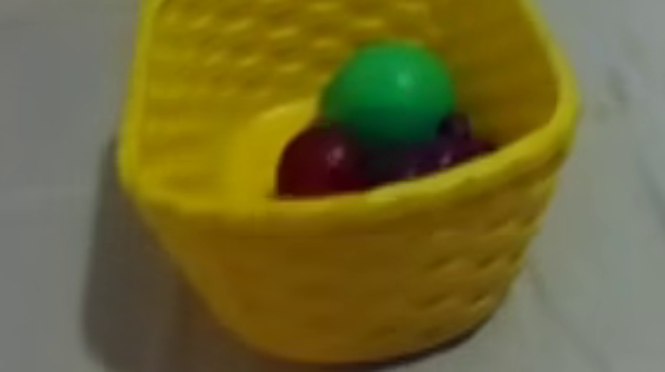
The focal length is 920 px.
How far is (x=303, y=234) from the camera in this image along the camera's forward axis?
32.1 cm

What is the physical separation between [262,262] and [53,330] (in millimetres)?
156

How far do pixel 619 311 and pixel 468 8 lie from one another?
0.583 ft

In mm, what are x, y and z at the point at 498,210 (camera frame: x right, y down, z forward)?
(62, 9, 337)

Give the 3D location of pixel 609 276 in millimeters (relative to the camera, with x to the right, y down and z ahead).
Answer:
(131, 43, 417)

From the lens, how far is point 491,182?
32.1cm

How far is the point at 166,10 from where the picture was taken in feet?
1.476

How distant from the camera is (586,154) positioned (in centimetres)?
48.5

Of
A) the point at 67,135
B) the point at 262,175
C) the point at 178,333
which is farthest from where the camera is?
the point at 67,135

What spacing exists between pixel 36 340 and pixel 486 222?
0.232 metres

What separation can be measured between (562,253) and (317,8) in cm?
19.4

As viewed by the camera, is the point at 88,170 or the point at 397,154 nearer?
the point at 397,154

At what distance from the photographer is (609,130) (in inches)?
19.56

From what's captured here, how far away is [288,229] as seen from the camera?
32.0 centimetres

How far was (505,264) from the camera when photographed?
37.3cm

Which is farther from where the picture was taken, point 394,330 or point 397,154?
point 397,154

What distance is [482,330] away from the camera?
0.403 metres

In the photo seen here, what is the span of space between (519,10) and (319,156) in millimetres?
116

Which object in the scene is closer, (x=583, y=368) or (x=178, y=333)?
(x=583, y=368)

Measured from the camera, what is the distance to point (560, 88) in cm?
34.9

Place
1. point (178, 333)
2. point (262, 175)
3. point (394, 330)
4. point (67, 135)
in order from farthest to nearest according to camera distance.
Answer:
1. point (67, 135)
2. point (262, 175)
3. point (178, 333)
4. point (394, 330)

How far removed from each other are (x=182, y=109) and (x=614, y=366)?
244 mm

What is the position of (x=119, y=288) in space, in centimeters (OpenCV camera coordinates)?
(-10.8, 5.0, 44.9)
